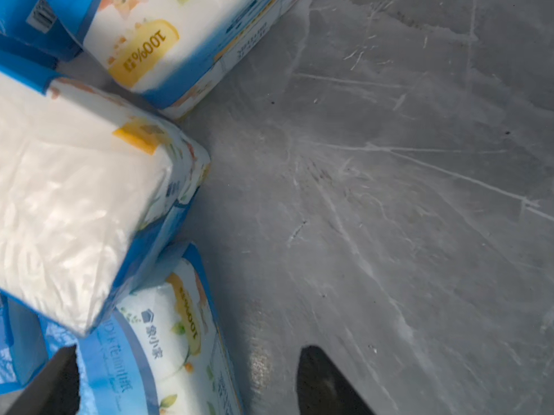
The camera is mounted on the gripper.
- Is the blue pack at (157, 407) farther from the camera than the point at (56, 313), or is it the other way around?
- The blue pack at (157, 407).
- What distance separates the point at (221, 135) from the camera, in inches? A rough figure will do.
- ~9 in.
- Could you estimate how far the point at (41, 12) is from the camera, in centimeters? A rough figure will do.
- ~15 cm.
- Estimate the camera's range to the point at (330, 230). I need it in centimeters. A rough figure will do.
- ~25 cm.
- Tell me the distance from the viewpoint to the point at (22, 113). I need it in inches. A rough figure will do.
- ~4 in.
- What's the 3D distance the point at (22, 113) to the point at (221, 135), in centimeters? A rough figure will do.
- ~14 cm.
